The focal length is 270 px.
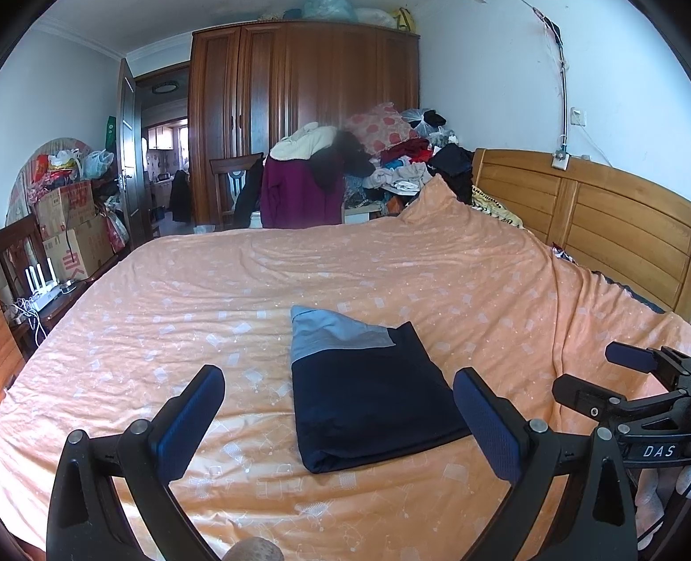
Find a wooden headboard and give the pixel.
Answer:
(608, 226)

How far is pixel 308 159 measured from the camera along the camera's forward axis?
151.4 cm

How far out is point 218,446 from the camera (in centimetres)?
31.1

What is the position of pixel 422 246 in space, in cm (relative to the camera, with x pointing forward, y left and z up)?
(109.8, -31.9, 14.5)

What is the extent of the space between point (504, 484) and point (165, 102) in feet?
19.56

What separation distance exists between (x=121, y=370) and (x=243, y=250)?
0.73 metres

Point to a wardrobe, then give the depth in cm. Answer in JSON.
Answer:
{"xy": [298, 115], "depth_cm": 189.9}

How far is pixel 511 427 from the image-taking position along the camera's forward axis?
64 mm

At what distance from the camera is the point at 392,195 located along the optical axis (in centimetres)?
171.3

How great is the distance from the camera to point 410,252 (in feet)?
3.42

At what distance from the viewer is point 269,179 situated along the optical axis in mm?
1562

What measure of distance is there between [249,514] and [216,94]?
248.3 centimetres

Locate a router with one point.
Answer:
[41, 284]

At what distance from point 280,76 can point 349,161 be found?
1.04 meters

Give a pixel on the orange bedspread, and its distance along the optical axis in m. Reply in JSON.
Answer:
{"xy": [387, 279], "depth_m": 0.815}

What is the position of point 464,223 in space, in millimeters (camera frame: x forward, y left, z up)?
(1146, -545, 267)

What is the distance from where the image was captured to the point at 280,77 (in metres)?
1.71

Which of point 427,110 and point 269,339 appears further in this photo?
point 427,110

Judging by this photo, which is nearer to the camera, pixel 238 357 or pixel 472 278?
pixel 238 357

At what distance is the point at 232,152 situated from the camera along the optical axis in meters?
1.89

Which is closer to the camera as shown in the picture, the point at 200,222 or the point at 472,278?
the point at 472,278

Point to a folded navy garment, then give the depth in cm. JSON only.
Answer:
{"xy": [365, 389], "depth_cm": 41.1}
